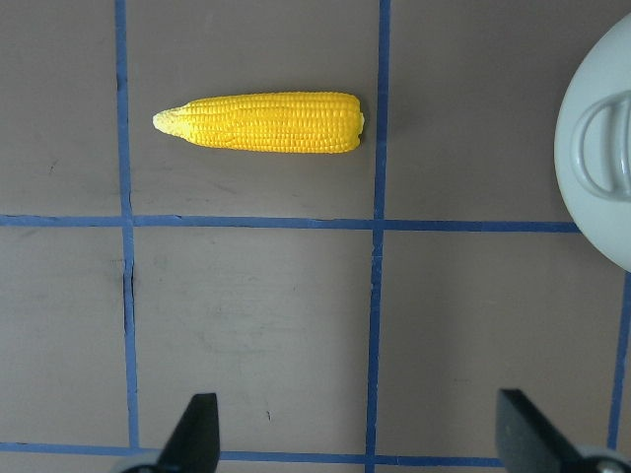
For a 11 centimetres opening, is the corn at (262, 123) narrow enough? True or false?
True.

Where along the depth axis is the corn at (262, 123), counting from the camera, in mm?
376 millimetres.

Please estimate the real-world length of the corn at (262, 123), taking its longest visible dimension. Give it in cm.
18.3 centimetres.

